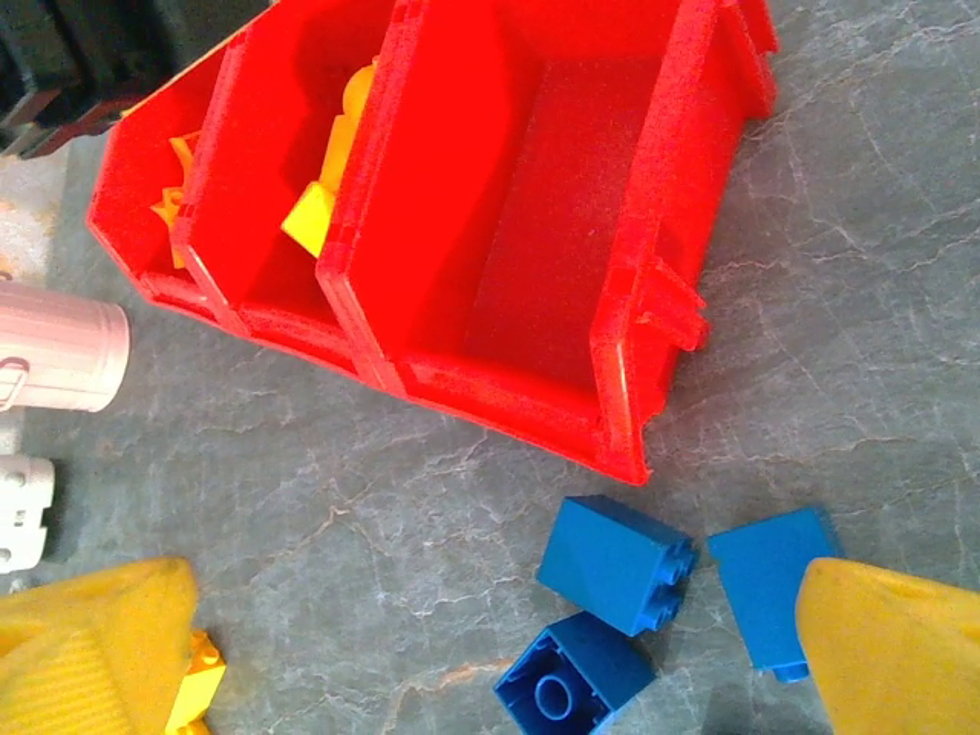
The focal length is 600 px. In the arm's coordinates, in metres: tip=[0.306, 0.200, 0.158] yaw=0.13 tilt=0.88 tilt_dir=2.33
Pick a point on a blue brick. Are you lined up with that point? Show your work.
Blue brick: at (763, 558)
Going straight down, the gripper lands at: (707, 543)
Offset right in the image ≈ 0.016 m
Offset up in the image ≈ -0.003 m
Image right, in the arm's axes = (cos(yaw), sin(yaw)) = (cos(0.13), sin(0.13)) = (0.992, 0.130)
Image up, in the arm's axes = (-sin(yaw), cos(yaw)) = (-0.130, 0.992)
Move = offset right · image right + offset up · image up = 0.016 · (0.992, 0.130) + (-0.003) · (-0.130, 0.992) = (0.016, -0.001) m
New position = tip + move = (0.306, 0.200) + (0.016, -0.001) = (0.322, 0.199) m
Length of the move = √(0.016² + (-0.001)²) = 0.016 m
Lined up (within 0.02 m)? 0.016 < 0.02, so yes
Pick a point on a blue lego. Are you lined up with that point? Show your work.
Blue lego: at (614, 559)
Going straight down, the gripper lands at: (707, 543)
Offset right in the image ≈ -0.030 m
Offset up in the image ≈ -0.006 m
Image right, in the arm's axes = (cos(yaw), sin(yaw)) = (cos(0.13), sin(0.13)) = (0.992, 0.130)
Image up, in the arm's axes = (-sin(yaw), cos(yaw)) = (-0.130, 0.992)
Move = offset right · image right + offset up · image up = -0.030 · (0.992, 0.130) + (-0.006) · (-0.130, 0.992) = (-0.029, -0.010) m
New position = tip + move = (0.306, 0.200) + (-0.029, -0.010) = (0.277, 0.190) m
Length of the move = √((-0.029)² + (-0.010)²) = 0.031 m
Lined up (within 0.02 m)? 0.031 ≥ 0.02, so no
